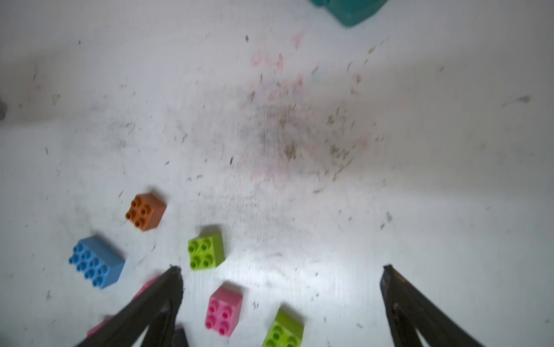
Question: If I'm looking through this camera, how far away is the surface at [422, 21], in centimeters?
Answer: About 20.0 cm.

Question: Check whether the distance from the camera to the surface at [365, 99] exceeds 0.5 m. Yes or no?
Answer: No.

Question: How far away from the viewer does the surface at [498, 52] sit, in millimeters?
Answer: About 185 mm.

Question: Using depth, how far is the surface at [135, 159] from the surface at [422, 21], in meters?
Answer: About 0.376 m.

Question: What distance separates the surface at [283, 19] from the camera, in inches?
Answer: About 9.1 in.

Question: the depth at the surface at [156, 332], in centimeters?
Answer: About 8.2 cm.

